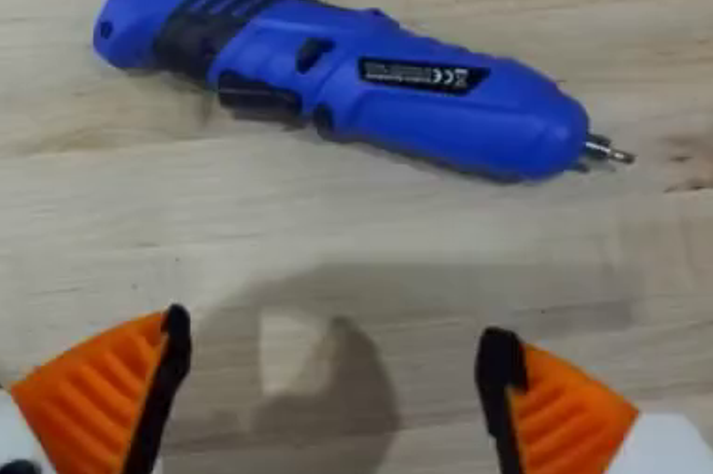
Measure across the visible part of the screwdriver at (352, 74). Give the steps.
Actual size ≈ 21.6 cm
Edges: (100, 11), (603, 138)
Size in the image = √((603 - 100)² + (138 - 11)²) = 519 px
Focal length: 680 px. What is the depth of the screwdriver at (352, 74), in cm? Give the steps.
Distance = focal length · actual size / size in the image = 680 · 21.6 / 519 = 28.3 cm
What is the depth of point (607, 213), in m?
0.31
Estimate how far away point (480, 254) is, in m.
0.30
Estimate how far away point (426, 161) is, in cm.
30.5
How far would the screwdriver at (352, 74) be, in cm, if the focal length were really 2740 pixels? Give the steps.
Distance = focal length · actual size / size in the image = 2740 · 21.6 / 519 = 114.0 cm
